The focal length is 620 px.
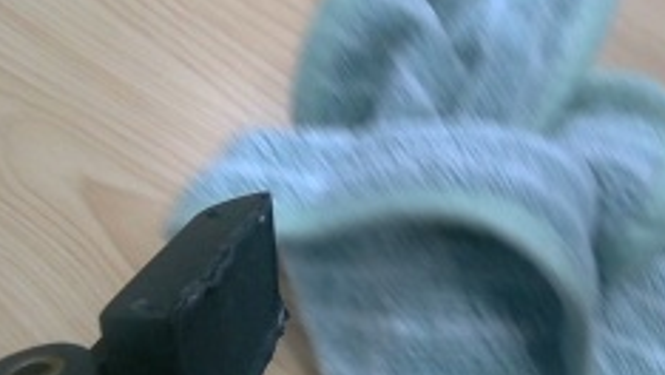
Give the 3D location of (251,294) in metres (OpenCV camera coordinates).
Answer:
(-0.011, 0.015, 0.089)

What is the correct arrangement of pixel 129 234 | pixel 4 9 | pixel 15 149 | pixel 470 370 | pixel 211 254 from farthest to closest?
pixel 4 9 → pixel 15 149 → pixel 129 234 → pixel 470 370 → pixel 211 254

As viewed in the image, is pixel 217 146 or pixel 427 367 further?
pixel 217 146

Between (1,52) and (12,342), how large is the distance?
4.57 inches

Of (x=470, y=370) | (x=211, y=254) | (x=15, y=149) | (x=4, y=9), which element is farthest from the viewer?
(x=4, y=9)

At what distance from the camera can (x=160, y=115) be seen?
0.754 ft

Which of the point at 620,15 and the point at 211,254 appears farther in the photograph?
the point at 620,15

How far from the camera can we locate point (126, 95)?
0.24 metres

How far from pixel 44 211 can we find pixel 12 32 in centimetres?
8.4

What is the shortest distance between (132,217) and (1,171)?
1.94 inches

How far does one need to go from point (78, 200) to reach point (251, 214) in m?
0.14

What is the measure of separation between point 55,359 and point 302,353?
4.63 inches

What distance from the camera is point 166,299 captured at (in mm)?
71

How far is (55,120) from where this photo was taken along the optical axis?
0.23 m

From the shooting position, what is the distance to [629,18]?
0.767 feet

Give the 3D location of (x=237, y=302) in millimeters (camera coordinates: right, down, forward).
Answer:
(-12, 15, 84)

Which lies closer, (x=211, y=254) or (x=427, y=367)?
(x=211, y=254)

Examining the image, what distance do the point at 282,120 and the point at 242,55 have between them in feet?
0.12

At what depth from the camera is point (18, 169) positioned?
0.734ft

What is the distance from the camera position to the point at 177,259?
0.08m

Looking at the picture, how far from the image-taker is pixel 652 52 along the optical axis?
22.4cm

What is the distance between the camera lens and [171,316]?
0.07m

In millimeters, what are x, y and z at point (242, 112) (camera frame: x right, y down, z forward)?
(-30, -27, 227)
